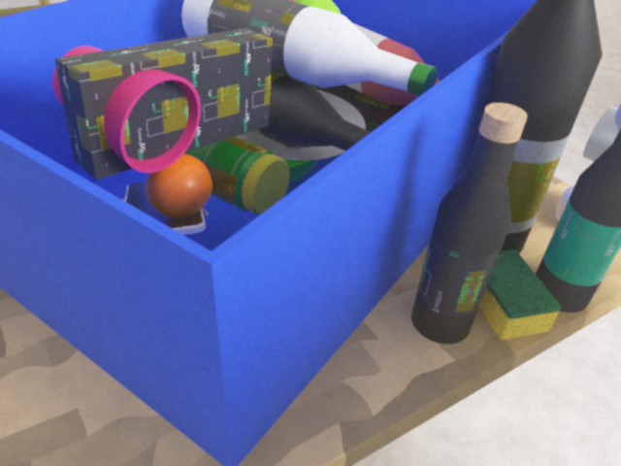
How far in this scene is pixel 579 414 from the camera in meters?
1.216

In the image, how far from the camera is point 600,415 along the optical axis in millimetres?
1217

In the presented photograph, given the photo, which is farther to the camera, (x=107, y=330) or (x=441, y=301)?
(x=441, y=301)

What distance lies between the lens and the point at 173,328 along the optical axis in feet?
1.103

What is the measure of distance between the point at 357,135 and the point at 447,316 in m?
0.214

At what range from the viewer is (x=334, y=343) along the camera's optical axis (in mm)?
486

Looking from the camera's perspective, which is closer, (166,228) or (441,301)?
(166,228)

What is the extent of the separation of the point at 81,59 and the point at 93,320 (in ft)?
0.660

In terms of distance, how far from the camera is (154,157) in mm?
461

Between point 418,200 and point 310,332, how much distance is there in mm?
181

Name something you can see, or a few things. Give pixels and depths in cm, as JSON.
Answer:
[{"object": "jar", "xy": [245, 174], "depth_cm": 51.5}, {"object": "box", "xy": [163, 109], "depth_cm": 44.4}, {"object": "bottle", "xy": [310, 43], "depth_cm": 53.6}]

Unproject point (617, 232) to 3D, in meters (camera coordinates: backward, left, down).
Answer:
(-0.485, -0.280, 0.000)

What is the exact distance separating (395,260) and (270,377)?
7.98 inches

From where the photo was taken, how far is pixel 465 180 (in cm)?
42.3

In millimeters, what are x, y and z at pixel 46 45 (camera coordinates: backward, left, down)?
(-557, 277, -197)

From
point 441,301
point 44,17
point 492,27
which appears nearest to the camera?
point 441,301

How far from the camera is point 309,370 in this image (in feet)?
1.507

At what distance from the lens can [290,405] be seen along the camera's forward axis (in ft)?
1.496
